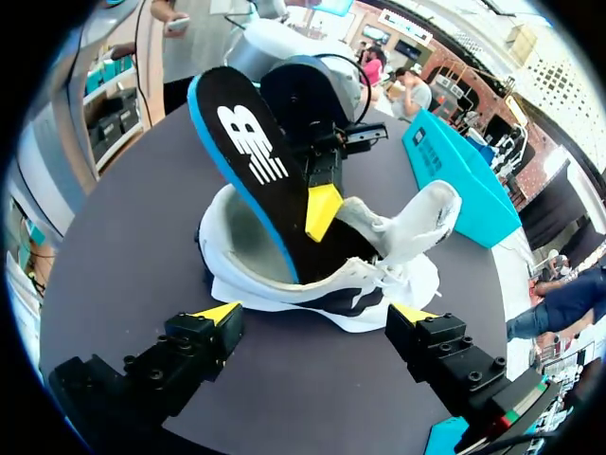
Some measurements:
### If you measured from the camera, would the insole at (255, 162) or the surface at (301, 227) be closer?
The insole at (255, 162)

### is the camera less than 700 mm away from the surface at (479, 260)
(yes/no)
Yes

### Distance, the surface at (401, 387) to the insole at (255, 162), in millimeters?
291 mm

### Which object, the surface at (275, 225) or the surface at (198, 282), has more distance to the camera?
The surface at (198, 282)

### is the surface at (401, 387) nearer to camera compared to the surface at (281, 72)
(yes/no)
No

